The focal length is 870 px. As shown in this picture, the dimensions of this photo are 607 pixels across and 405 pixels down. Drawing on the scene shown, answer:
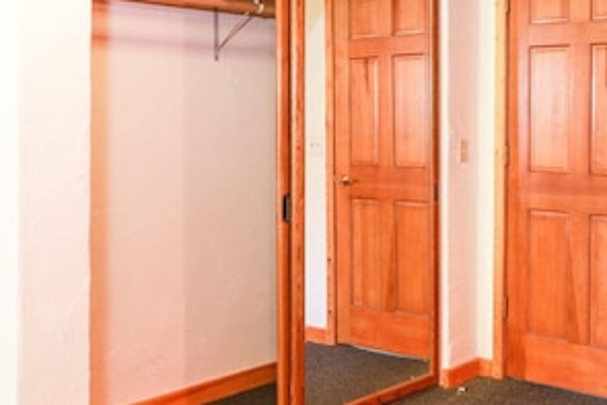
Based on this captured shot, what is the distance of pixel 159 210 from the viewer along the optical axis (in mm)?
3815

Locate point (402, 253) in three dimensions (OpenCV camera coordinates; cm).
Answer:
(46, 24, 402)

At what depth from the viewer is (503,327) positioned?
163 inches

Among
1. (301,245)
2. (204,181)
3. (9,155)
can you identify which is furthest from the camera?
(204,181)

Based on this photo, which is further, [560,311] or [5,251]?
[560,311]

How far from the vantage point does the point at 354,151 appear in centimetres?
396

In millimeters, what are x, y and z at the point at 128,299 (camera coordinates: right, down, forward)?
(-699, 386, 3742)

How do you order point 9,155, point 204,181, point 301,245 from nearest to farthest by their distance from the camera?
1. point 9,155
2. point 301,245
3. point 204,181

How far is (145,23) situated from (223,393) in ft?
5.49

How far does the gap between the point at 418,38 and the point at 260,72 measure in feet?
2.51

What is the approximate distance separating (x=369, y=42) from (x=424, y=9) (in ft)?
1.00

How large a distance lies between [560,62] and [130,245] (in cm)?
203

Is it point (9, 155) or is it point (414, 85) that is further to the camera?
point (414, 85)

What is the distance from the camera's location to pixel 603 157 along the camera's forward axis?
370 centimetres

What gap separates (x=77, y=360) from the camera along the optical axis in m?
2.76

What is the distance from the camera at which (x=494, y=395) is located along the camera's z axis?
12.8 feet

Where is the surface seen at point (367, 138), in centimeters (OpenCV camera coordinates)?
(29, -29, 396)

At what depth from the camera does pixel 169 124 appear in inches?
150

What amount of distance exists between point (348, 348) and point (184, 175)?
3.49 feet

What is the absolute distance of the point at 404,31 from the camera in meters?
3.89

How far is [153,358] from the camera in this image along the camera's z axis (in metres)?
3.83

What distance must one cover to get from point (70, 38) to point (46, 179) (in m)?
0.42
